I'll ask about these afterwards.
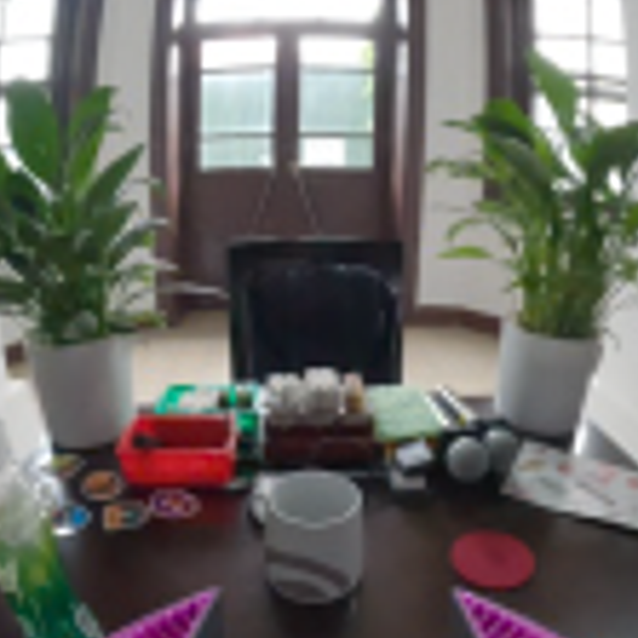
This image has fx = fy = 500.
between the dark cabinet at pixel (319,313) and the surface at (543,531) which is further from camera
The dark cabinet at pixel (319,313) is deeper.

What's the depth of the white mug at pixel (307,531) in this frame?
I'd say 37.8 centimetres.

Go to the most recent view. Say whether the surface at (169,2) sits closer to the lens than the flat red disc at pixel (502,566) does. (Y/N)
N.

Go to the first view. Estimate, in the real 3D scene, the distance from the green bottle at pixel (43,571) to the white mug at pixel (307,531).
Around 21.1 centimetres.

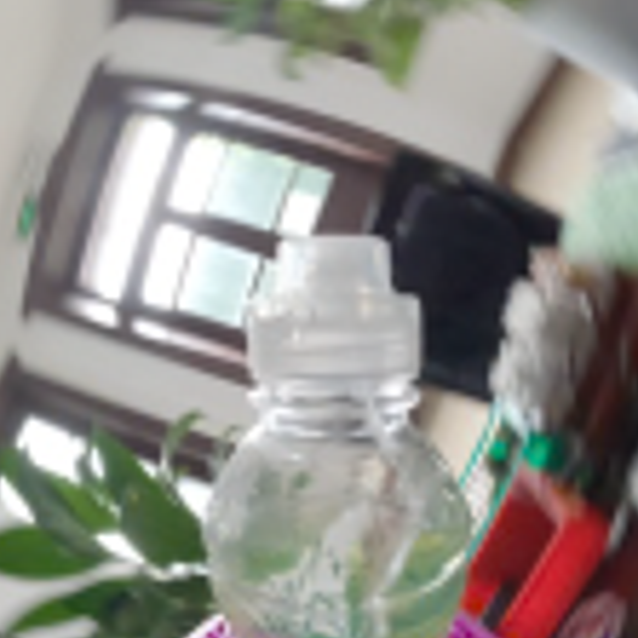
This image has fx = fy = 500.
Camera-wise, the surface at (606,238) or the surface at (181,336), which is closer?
Going with the surface at (606,238).

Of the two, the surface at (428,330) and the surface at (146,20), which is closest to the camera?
Should be the surface at (428,330).

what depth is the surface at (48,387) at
Close to 342.6 centimetres.

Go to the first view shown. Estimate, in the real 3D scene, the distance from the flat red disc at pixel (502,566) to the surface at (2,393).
About 164.3 centimetres.

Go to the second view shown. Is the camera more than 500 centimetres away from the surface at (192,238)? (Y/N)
N.

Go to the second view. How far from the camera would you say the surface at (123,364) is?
It's roughly 341.3 centimetres from the lens.

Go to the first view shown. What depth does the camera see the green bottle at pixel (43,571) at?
27.3 centimetres from the camera.

